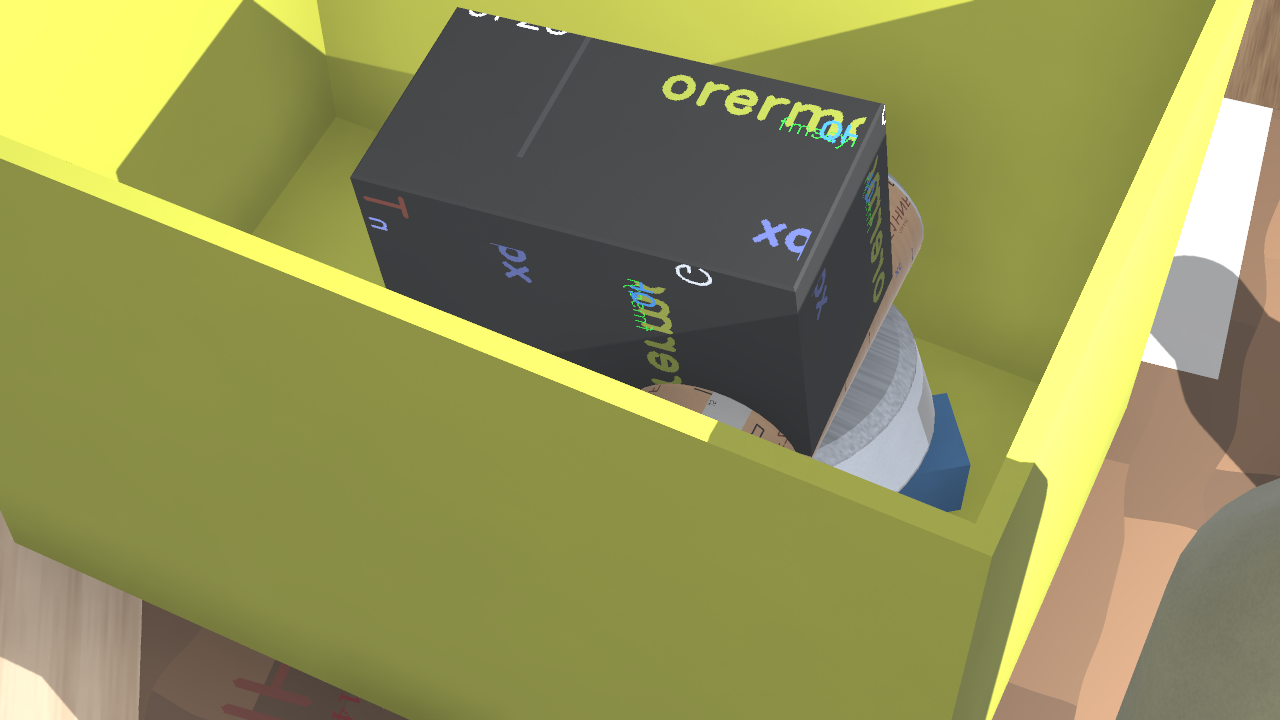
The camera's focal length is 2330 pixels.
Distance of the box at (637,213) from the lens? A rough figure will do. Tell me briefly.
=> 24 inches from the camera.
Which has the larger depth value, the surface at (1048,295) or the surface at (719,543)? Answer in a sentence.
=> That's the surface at (1048,295).
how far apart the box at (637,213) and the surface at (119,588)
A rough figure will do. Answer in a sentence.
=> That's roughly 9 inches.
